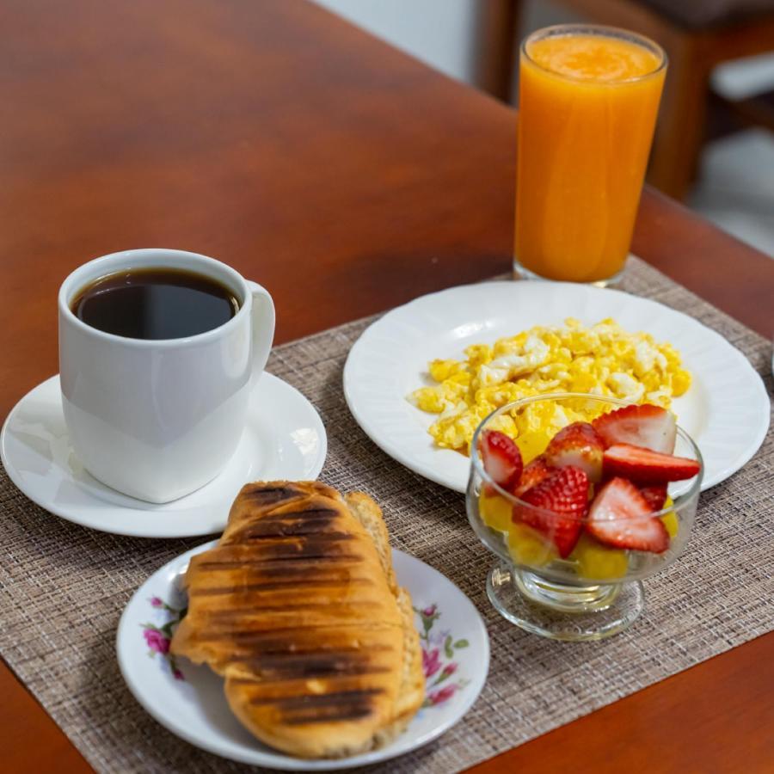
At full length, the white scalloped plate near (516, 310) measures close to 23.5 centimeters.
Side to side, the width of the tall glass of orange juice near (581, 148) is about 7.8 centimeters.
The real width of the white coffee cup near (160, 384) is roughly 9.9 centimeters.
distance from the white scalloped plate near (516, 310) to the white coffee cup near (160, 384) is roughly 29.4 centimeters
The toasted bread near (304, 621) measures 10.2 centimeters across.
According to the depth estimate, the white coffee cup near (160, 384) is 90.7 centimeters from the camera.
